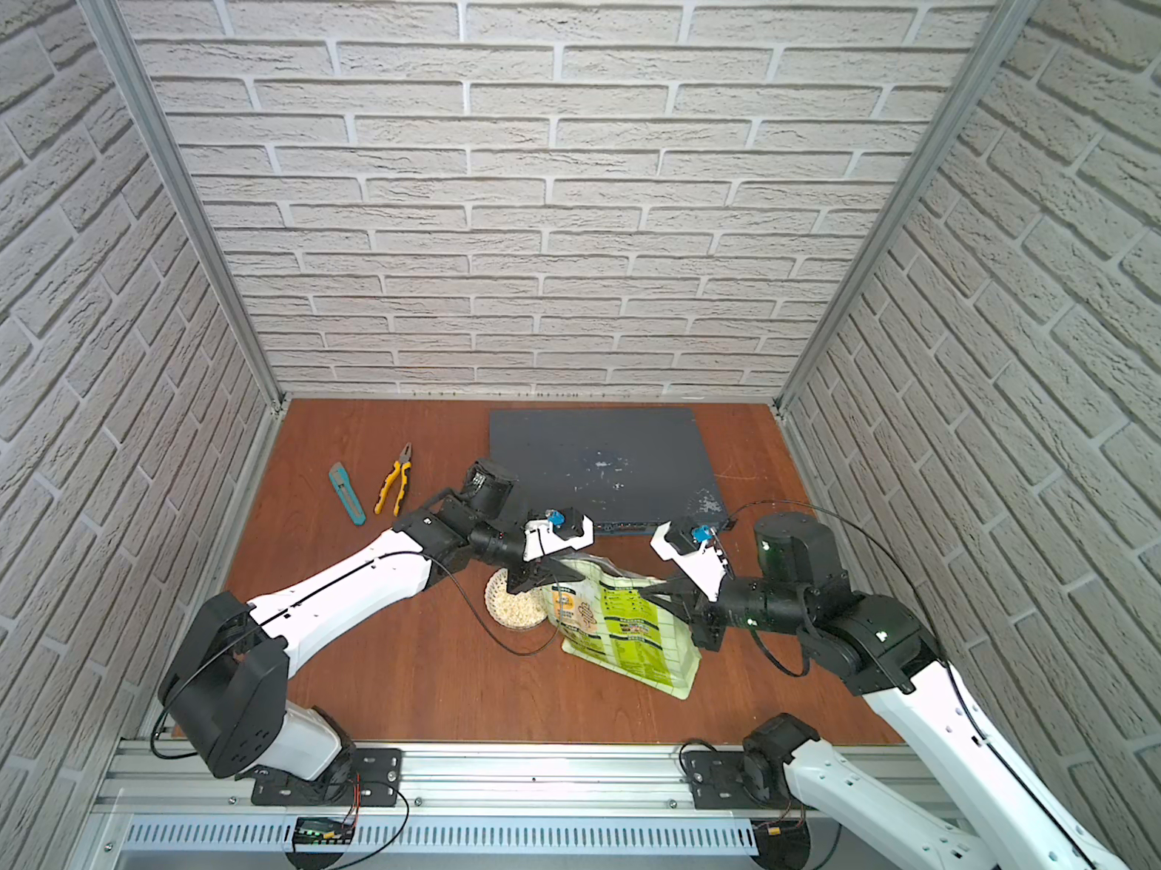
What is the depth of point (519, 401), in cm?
125.1
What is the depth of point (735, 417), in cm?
121.3
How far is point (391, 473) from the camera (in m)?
1.078
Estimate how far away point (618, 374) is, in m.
1.224
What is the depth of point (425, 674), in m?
0.853
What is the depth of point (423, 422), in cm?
119.1
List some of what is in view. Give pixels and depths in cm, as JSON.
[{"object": "yellow black pliers", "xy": [402, 465], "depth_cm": 109.2}, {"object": "teal utility knife", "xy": [338, 473], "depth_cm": 108.4}]
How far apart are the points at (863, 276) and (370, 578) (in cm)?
102.1
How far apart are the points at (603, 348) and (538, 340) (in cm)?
14.5
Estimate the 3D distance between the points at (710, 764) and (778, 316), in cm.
83.8
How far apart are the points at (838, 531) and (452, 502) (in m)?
0.863
